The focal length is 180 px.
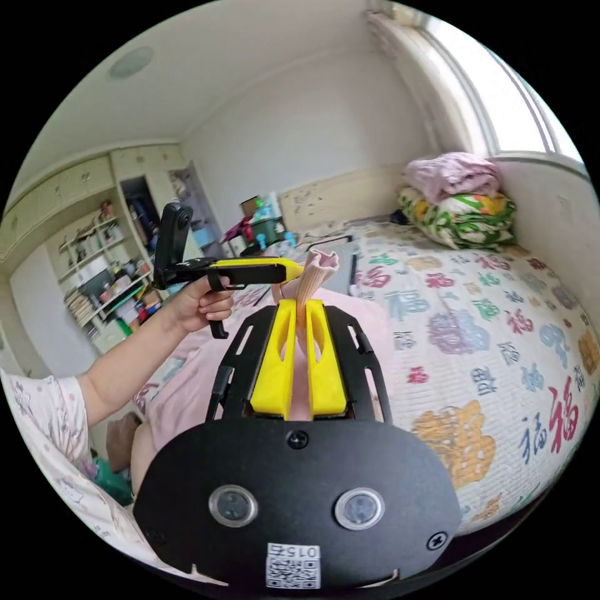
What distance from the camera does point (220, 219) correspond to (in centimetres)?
285.7

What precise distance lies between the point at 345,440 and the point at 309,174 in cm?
277.2

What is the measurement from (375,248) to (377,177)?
1428 millimetres

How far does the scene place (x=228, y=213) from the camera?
276.2cm

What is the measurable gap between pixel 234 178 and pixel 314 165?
134.6cm

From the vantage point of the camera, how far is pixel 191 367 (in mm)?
640

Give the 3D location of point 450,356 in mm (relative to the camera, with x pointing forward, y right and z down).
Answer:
(356, 415, 143)

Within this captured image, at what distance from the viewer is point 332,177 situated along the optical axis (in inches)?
79.11

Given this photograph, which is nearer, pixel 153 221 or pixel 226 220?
pixel 153 221

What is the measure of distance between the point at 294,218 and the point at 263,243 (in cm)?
60.1

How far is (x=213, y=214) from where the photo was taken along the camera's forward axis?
2.84 metres

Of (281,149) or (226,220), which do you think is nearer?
(281,149)

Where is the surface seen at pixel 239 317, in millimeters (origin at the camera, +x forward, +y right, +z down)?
(938, -317, 74)

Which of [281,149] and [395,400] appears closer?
[395,400]

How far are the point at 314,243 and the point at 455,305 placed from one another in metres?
1.67

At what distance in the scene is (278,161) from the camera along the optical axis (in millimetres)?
2098

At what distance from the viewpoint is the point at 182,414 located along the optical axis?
0.44 m

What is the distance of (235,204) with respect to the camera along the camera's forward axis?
264.0 cm

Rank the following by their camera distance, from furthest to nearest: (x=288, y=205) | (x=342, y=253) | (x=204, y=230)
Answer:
(x=204, y=230) > (x=288, y=205) > (x=342, y=253)

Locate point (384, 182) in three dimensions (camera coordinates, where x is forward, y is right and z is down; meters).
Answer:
(1.821, 1.138, -1.581)

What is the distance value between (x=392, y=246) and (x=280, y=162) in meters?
2.11

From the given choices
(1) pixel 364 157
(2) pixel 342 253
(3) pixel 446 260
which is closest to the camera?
(3) pixel 446 260

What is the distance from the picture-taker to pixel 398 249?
1106 mm
